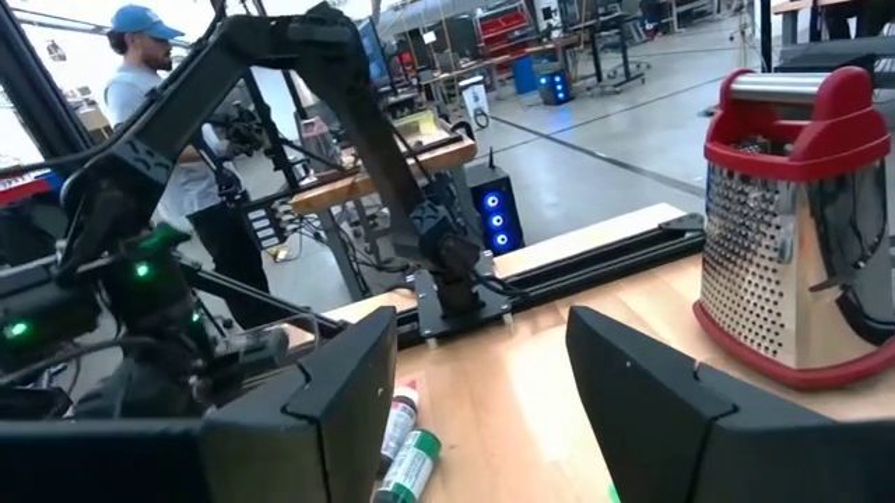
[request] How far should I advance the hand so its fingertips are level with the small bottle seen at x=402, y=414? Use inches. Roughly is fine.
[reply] Approximately 11 inches.
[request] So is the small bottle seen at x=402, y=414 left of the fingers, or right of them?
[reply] Looks like left.
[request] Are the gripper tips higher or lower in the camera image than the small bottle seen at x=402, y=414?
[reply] The gripper tips are higher in the camera image.
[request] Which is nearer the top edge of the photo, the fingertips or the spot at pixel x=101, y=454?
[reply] The fingertips are nearer the top of the photo than the spot at pixel x=101, y=454.
